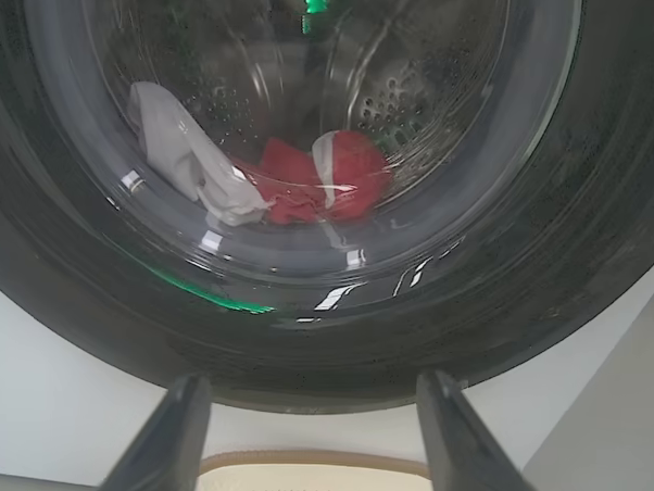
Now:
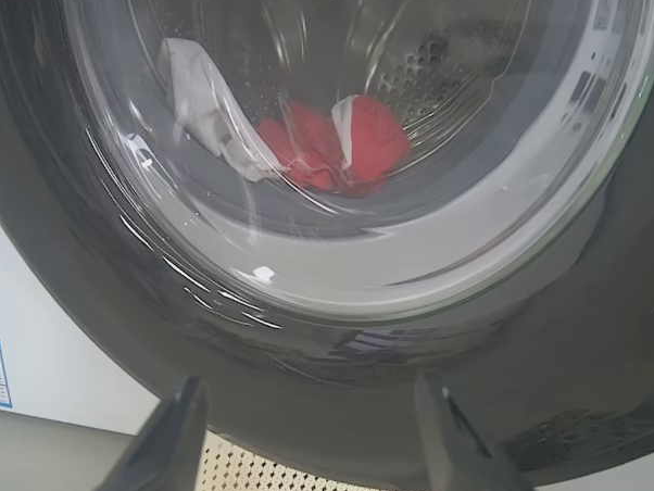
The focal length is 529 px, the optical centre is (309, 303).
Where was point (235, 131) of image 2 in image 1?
[209, 176]
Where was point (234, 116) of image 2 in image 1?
[207, 160]
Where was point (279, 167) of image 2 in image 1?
[261, 205]
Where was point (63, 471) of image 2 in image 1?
out of view
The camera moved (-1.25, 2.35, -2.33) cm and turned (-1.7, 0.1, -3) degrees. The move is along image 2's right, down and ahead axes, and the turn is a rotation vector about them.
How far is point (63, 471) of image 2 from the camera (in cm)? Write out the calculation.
Match in image 1: out of view, so can't triangulate
Depth: about 54.0 cm
